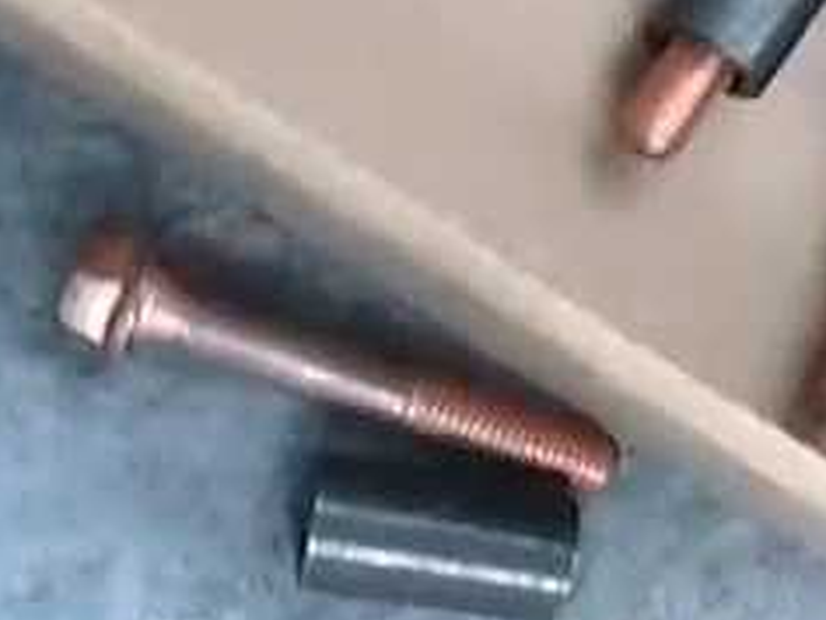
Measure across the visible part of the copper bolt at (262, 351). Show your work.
True size ≈ 7.4 cm
Endpoints: (72, 273), (597, 489)
Size in the image = √((597 − 72)² + (489 − 273)²) = 568 px
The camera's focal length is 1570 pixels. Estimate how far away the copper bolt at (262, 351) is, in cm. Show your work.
Distance = focal length × true size / size in the image = 1570 × 7.4 / 568 = 20.5 cm
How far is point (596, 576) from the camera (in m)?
0.214
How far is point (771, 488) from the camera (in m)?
0.173
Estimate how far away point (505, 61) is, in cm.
21.2
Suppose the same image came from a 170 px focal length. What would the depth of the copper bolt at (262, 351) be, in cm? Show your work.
Distance = focal length × true size / size in the image = 170 × 7.4 / 568 = 2.2 cm
